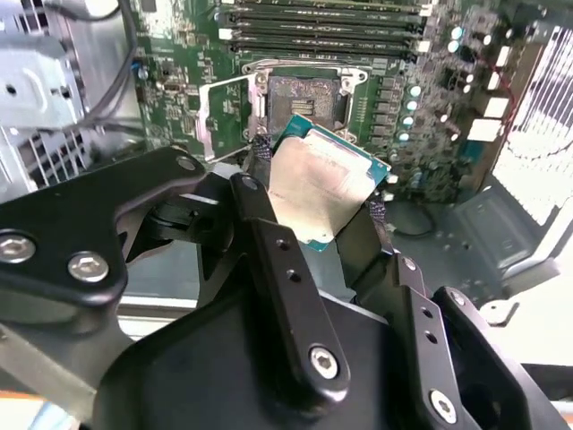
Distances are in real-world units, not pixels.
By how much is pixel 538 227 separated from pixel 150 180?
25.3 cm

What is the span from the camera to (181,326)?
2.49 inches

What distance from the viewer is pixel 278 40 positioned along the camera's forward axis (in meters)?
0.275

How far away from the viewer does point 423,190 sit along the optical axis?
352 mm

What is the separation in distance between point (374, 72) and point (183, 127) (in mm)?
172

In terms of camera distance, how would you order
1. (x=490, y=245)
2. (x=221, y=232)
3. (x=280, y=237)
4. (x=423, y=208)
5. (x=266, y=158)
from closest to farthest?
(x=280, y=237) → (x=221, y=232) → (x=266, y=158) → (x=490, y=245) → (x=423, y=208)

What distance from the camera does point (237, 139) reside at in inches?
12.84

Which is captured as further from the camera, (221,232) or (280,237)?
(221,232)

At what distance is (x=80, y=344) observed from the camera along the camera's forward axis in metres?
0.059

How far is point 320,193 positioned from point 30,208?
0.102 m

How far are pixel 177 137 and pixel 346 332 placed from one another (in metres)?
0.289

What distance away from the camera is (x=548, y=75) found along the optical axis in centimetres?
24.1

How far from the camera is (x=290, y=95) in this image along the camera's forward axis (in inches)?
11.71

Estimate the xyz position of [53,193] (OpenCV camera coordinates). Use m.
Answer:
(-0.046, -0.004, 0.070)

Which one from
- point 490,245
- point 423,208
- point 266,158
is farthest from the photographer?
point 423,208

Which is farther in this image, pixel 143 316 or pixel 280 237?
pixel 143 316

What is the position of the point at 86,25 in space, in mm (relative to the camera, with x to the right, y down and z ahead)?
(-162, -153, 286)

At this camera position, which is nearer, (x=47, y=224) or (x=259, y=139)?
(x=47, y=224)

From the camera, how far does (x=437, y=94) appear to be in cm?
29.8

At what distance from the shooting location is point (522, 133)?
10.39 inches

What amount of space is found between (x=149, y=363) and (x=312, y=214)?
106 mm

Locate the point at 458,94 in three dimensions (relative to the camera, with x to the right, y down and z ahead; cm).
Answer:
(14.6, -10.0, 29.7)

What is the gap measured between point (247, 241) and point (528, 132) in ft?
0.862
